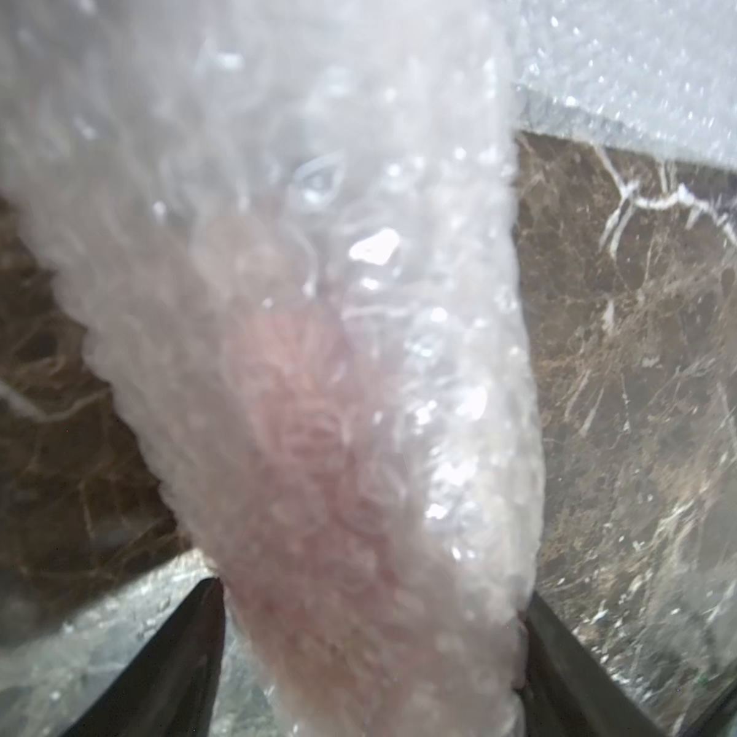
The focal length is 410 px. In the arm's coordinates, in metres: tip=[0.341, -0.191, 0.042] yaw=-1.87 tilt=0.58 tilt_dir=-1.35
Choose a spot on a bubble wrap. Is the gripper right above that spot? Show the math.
Bubble wrap: at (664, 78)
Spot straight below the gripper: (304, 528)
Offset right in the image ≈ 0.153 m
Offset up in the image ≈ 0.141 m
Image right, in the arm's axes = (cos(yaw), sin(yaw)) = (cos(-1.87), sin(-1.87)) = (-0.295, -0.956)
Image up, in the arm's axes = (-sin(yaw), cos(yaw)) = (0.956, -0.295)
Move = offset right × image right + offset up × image up = 0.153 × (-0.295, -0.956) + 0.141 × (0.956, -0.295) = (0.090, -0.188) m
Target = tip + move = (0.341, -0.191) + (0.090, -0.188) = (0.431, -0.379) m
Distance to move = √(0.090² + (-0.188)²) = 0.208 m
Lined up (within 0.02 m)? 0.208 ≥ 0.02, so no
